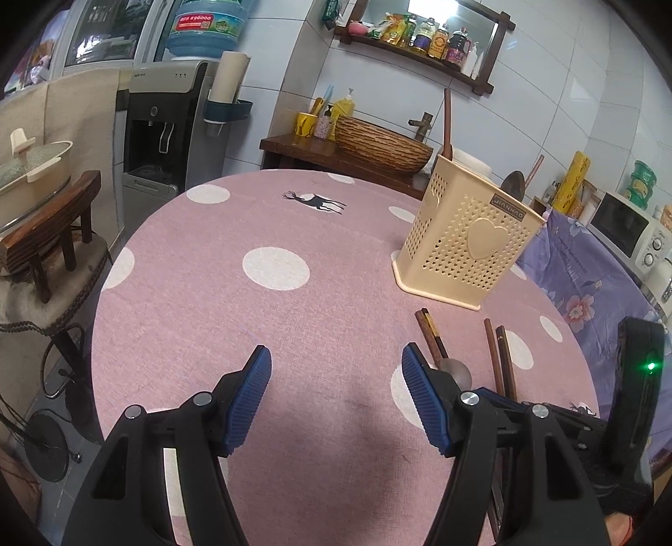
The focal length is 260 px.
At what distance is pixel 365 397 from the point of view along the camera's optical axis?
0.577ft

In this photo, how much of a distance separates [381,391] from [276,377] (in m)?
0.079

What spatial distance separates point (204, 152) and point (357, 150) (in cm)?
52.3

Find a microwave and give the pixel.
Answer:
[630, 235]

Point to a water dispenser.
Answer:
(164, 125)

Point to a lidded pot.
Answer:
(38, 201)

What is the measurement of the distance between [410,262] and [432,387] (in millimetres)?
215

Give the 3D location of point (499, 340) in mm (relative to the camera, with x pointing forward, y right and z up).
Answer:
(274, 206, -75)

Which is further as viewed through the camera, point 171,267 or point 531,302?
point 531,302

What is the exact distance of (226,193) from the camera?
0.357m

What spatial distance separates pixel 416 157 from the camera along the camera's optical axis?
2.572 ft

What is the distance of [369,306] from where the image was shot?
0.844ft

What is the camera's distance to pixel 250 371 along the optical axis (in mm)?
93

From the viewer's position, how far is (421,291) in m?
0.298

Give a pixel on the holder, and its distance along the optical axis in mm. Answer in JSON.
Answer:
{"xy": [466, 247], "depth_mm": 255}

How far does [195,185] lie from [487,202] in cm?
87.7

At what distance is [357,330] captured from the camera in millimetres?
226

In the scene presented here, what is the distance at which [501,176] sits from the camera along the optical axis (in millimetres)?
1060

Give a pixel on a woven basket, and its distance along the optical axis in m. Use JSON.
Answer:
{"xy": [380, 144], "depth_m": 0.740}

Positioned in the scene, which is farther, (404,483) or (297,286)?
(297,286)

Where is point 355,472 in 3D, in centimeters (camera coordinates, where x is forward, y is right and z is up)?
(12.9, 1.2, -11.9)

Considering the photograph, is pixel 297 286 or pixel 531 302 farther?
pixel 531 302
